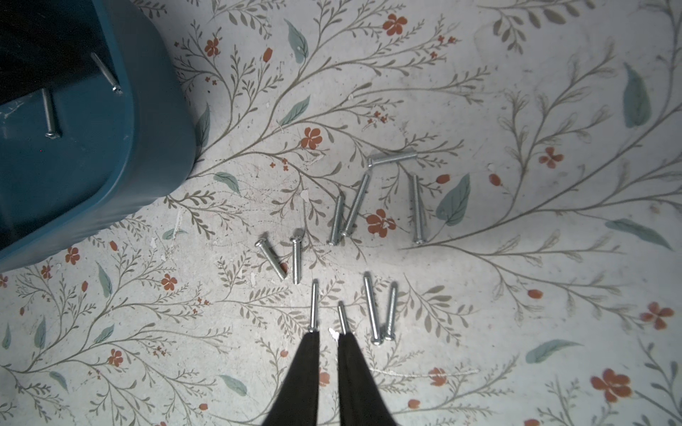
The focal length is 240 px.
**Question:** Say the depth of the spot at x=364, y=32. Measure in cm. A rough figure will do.
**Answer:** 17

**Question:** What's the camera's distance to the spot at x=64, y=229, in cm? A rough figure will do.
**Answer:** 14

**Question:** Any idea how far the spot at x=207, y=334 is from the spot at x=227, y=46, in cm? A rough figure will do.
**Answer:** 22

**Question:** Say the depth of the spot at x=323, y=57. Measure in cm. A rough figure will do.
**Answer:** 18

**Question:** Could you estimate how far the spot at x=227, y=46 is from the camera, in cm? A rough figure will do.
**Answer:** 19

**Question:** What's the straight distance from the spot at x=323, y=57 over to the spot at x=275, y=190, in cm? A rough figure will do.
**Answer:** 10

